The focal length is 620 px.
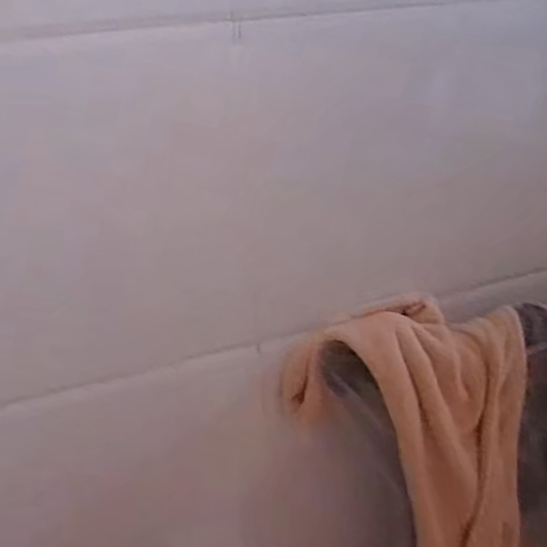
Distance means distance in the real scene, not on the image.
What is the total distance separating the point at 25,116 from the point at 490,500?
56.1cm

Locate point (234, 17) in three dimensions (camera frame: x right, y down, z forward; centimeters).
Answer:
(-3.5, -21.2, 49.3)

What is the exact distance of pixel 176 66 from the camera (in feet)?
1.659

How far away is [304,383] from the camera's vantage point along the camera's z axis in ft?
1.998

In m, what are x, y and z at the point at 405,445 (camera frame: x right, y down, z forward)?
(0.116, 0.156, 0.597)

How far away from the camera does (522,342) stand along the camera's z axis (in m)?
0.641

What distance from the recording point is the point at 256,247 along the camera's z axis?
610mm

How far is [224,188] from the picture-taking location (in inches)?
22.85

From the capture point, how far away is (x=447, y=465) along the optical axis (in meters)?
0.615

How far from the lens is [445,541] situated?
638mm

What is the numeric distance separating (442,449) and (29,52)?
19.92 inches

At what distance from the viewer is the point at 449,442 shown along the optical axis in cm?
61.3

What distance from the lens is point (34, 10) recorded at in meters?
0.432

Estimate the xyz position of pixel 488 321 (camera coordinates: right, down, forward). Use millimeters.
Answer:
(202, 44, 629)

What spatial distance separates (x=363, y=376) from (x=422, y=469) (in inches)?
4.32
